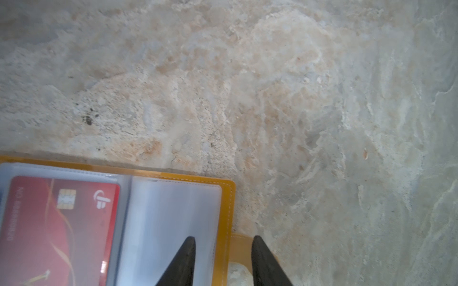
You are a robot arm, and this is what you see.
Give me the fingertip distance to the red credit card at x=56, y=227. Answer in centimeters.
9.4

